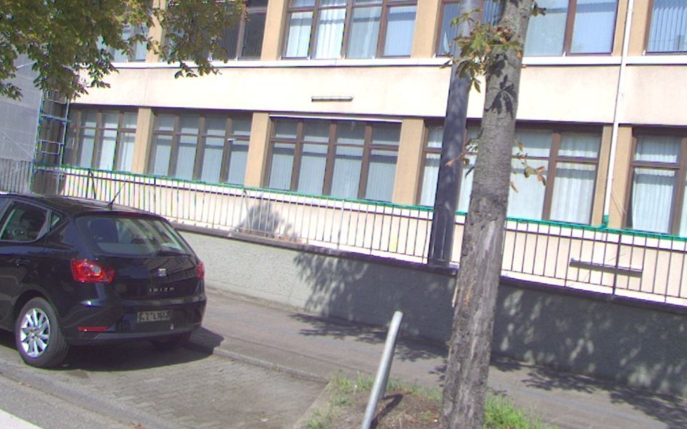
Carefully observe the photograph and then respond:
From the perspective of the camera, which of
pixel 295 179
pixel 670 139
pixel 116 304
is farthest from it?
pixel 295 179

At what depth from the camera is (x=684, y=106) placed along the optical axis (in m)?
15.8

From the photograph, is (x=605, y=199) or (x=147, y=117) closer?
(x=605, y=199)

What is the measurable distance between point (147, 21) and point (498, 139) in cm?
748

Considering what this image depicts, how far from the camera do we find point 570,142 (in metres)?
17.9

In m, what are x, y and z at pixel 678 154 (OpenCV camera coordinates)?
(8.12, -1.40, 16.34)

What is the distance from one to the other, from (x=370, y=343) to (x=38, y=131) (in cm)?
2318

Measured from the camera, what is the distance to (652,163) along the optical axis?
645 inches

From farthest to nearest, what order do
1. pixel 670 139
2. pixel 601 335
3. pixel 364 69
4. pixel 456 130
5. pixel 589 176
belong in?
pixel 364 69 → pixel 589 176 → pixel 670 139 → pixel 456 130 → pixel 601 335

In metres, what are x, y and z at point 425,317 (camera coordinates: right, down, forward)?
(1.10, 1.32, 9.25)

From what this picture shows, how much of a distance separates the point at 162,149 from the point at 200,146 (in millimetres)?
2334

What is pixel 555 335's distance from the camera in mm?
8225

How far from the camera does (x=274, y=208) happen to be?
893 inches

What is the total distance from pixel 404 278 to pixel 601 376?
2.85m

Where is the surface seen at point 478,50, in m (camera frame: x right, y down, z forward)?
(0.84, -0.98, 4.27)

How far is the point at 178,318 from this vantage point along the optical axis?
260 inches

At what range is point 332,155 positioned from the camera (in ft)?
71.7

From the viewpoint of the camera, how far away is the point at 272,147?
2355 cm

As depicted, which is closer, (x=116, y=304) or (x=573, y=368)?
(x=116, y=304)

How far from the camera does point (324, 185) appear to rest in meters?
21.9

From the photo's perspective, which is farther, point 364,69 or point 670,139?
point 364,69

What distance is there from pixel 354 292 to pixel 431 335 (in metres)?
1.34

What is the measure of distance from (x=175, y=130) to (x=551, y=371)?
67.5 ft
